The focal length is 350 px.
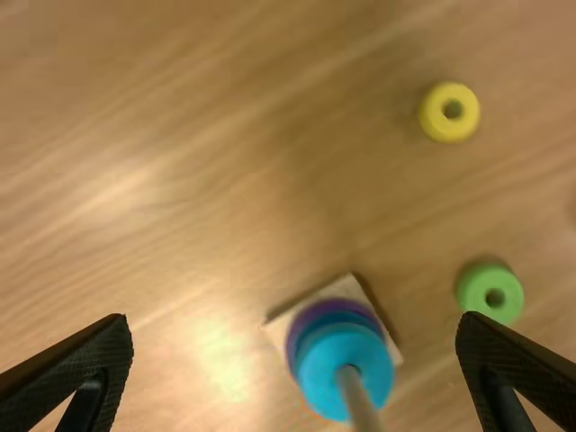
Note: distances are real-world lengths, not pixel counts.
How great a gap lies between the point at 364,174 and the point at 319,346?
0.494 ft

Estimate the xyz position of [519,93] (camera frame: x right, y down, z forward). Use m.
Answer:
(0.202, -0.107, 0.307)

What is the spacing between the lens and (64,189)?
0.966ft

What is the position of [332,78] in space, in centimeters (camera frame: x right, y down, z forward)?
(3.6, -11.6, 30.2)

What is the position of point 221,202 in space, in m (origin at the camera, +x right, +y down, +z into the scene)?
(-0.059, -0.010, 0.299)

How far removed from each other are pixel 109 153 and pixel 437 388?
347mm

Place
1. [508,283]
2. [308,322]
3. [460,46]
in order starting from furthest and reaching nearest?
[460,46], [508,283], [308,322]

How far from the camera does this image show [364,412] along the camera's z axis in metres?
0.172

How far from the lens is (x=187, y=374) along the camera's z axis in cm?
29.8

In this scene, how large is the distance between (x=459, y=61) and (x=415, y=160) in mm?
96

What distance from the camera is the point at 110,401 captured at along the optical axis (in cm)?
7.2

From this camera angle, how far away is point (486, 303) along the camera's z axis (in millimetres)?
286

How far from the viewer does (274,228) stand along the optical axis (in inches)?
11.81

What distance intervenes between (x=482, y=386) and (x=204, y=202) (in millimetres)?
257

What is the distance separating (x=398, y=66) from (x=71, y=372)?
0.317 metres

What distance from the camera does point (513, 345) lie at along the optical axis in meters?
0.067

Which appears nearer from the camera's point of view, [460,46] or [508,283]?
[508,283]

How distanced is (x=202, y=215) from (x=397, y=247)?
0.555 feet

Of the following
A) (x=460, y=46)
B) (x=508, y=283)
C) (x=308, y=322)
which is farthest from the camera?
(x=460, y=46)

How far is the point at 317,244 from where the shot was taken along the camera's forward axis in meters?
0.301

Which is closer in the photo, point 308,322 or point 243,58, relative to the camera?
point 308,322

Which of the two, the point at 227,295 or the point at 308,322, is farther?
the point at 227,295

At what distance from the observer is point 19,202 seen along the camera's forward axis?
29.3 cm
